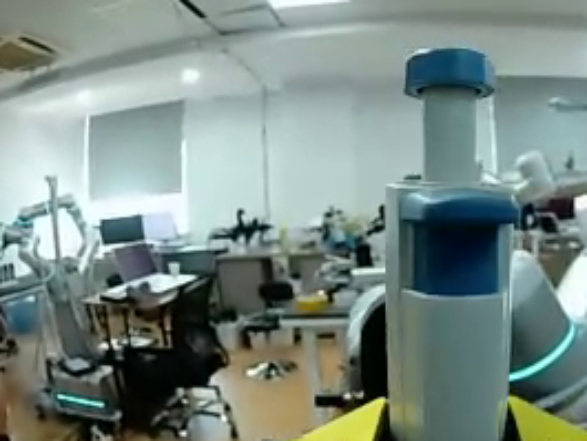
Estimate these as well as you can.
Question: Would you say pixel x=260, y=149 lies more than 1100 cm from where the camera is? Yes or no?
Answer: No

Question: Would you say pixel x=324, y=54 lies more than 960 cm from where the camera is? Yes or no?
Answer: No

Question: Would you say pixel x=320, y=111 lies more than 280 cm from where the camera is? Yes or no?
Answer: Yes

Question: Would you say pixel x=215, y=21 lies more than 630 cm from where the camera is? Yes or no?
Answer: No

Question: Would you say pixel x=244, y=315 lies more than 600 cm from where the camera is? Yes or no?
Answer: No

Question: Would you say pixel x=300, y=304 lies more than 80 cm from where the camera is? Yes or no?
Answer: Yes

